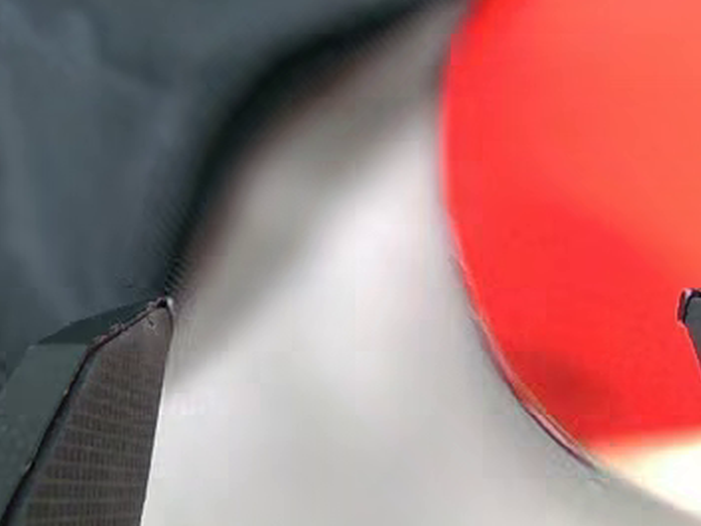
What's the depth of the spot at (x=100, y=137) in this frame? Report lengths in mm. The spot at (x=100, y=137) sits about 208 mm away.
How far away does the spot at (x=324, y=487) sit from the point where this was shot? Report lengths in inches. 6.8 in from the camera.
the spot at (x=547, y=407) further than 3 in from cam Yes.
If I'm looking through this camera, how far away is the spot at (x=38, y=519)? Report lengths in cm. Looks like 6.4 cm.
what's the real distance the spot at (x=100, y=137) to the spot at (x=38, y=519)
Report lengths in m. Close to 0.160 m.
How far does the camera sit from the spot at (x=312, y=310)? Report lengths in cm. It's about 19.0 cm away.
